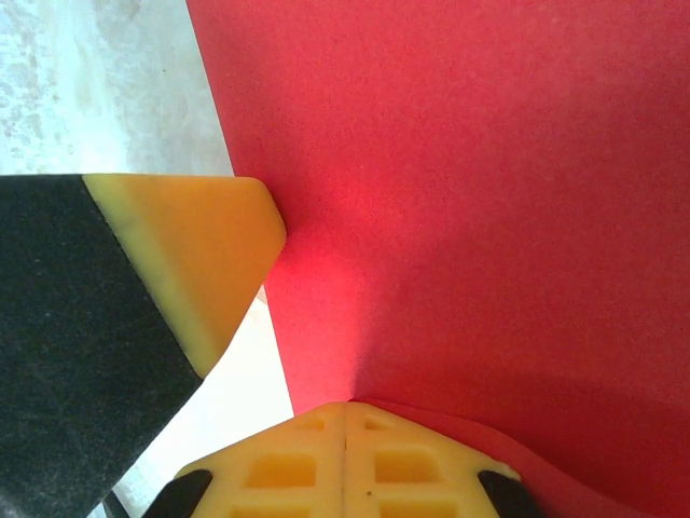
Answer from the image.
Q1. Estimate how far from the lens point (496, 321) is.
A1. 0.063 m or so.

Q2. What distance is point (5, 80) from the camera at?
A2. 0.258 m from the camera.

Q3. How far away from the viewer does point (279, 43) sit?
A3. The camera is 0.081 m from point (279, 43).

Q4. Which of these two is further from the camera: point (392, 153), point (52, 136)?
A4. Point (52, 136), by depth.

